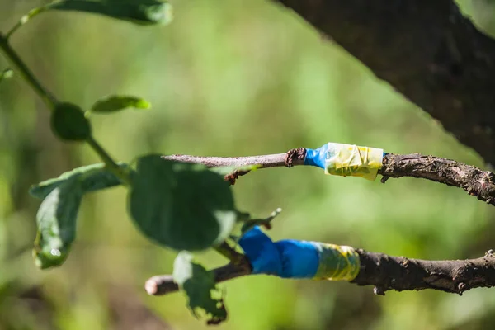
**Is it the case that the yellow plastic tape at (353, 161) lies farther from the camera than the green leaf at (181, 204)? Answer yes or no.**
Yes

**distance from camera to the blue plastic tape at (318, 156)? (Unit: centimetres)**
41.9

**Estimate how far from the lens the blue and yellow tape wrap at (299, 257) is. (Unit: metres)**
0.399

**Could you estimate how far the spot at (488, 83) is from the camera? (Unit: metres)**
0.386

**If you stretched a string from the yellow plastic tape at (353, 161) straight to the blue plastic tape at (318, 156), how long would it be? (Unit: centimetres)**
1.7

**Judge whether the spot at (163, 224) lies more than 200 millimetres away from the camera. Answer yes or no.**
Yes

